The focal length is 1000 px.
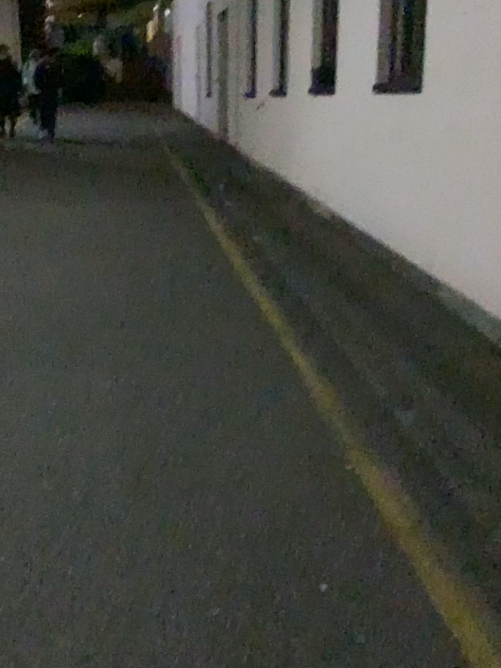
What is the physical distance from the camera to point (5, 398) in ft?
13.9

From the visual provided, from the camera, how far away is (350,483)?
140 inches

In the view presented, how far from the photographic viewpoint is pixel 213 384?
4.55 m

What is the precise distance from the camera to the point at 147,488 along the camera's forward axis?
3.42m

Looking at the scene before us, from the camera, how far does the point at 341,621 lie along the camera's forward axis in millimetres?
2637

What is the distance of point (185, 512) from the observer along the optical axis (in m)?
3.25

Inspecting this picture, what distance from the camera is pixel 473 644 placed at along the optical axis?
255cm

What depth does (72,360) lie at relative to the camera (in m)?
4.80
